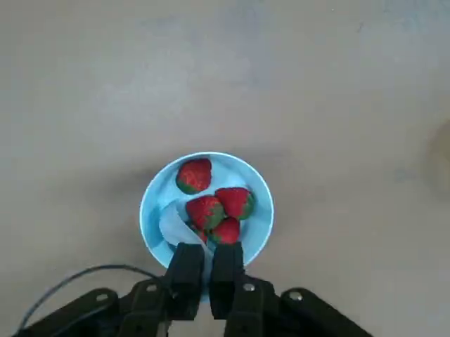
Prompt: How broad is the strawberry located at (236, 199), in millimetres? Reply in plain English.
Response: To grasp the strawberry located at (236, 199), the gripper must open about 30 mm.

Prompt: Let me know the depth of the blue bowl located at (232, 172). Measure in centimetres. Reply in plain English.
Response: From the lens, the blue bowl located at (232, 172) is about 27.3 cm away.

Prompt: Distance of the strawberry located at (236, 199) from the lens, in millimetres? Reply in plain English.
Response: The strawberry located at (236, 199) has a depth from the camera of 259 mm.

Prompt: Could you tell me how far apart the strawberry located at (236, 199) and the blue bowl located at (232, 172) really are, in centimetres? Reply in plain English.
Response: Going straight from the strawberry located at (236, 199) to the blue bowl located at (232, 172) covers 3.0 cm.

